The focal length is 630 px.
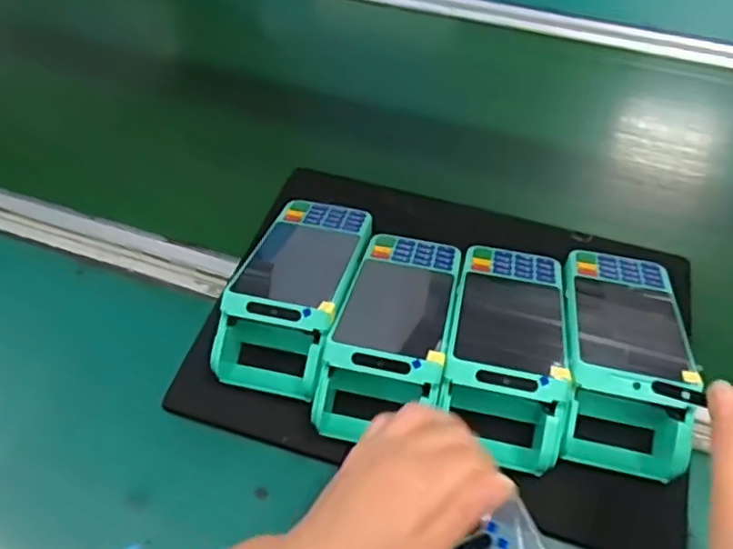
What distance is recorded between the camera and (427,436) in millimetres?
326

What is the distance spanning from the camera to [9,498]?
2.264 feet

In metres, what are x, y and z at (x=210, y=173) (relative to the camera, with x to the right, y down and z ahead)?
(-0.337, -0.219, 1.363)

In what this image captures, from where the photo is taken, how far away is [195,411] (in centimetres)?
43.9

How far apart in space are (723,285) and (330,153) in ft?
2.792

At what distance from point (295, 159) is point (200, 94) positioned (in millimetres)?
247

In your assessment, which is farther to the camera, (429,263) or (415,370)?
(429,263)

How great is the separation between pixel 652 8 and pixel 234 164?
1.035m

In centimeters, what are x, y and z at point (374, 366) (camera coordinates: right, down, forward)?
(0.5, 6.0, 40.7)

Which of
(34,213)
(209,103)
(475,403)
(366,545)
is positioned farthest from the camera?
(209,103)

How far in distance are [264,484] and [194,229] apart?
3.411ft

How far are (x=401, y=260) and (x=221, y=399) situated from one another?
0.167 metres

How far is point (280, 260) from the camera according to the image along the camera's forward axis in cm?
52.0

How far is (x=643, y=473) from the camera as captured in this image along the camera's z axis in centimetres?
39.5

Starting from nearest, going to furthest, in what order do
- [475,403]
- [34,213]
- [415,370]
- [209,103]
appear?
1. [415,370]
2. [475,403]
3. [34,213]
4. [209,103]

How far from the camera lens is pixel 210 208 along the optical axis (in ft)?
4.577

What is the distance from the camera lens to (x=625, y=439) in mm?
421

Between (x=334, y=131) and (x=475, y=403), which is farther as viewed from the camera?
(x=334, y=131)

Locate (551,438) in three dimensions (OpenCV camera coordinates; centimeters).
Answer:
(11.2, 10.0, 38.3)

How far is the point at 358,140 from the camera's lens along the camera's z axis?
1.418 meters

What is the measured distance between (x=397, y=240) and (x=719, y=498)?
0.290 meters

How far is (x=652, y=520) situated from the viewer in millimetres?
393
